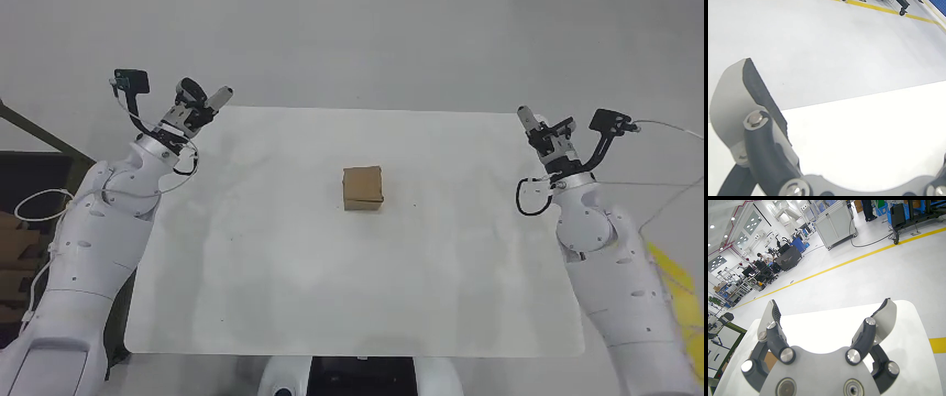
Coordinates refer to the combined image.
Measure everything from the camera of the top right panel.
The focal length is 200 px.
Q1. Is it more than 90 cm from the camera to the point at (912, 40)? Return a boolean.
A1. true

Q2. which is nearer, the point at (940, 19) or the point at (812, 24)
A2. the point at (812, 24)

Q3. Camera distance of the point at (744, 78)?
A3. about 10 cm

